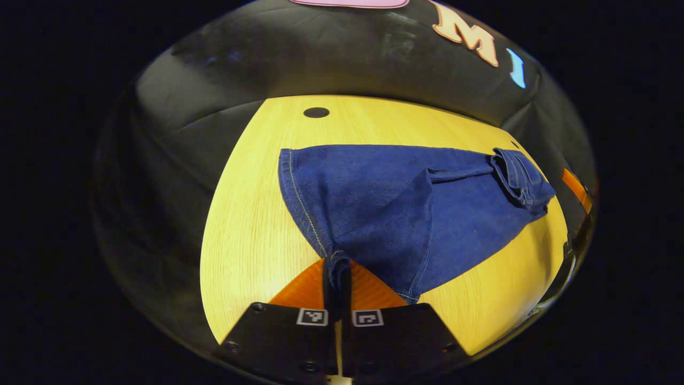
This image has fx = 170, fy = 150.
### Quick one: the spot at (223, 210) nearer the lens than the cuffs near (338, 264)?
no

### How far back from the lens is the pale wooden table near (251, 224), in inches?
roughly 7 in

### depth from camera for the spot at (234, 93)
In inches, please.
roughly 12 in

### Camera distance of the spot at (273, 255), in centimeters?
roughly 16 cm

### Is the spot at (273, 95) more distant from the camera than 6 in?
yes

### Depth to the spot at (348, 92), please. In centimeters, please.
roughly 39 cm

